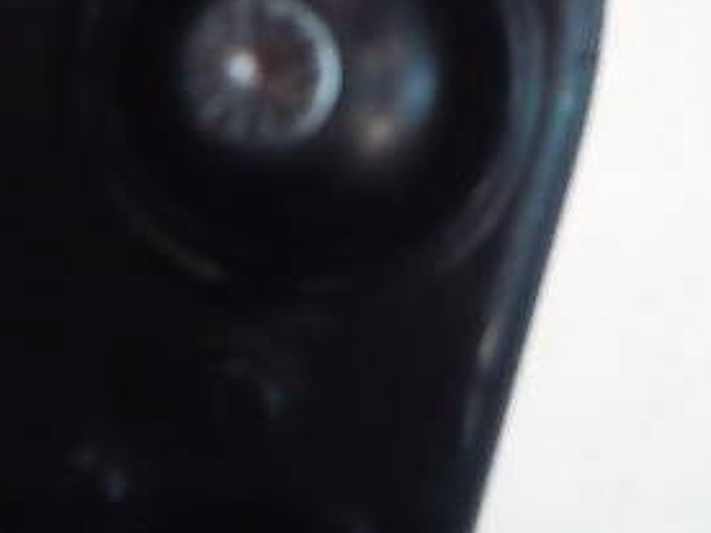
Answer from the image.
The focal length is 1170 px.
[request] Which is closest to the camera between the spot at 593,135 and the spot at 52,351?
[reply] the spot at 52,351
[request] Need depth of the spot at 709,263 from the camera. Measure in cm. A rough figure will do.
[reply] 12cm
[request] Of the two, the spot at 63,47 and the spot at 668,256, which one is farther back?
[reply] the spot at 668,256
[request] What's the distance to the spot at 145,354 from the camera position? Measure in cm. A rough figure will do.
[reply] 8cm
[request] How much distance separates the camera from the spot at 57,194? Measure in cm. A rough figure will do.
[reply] 9cm
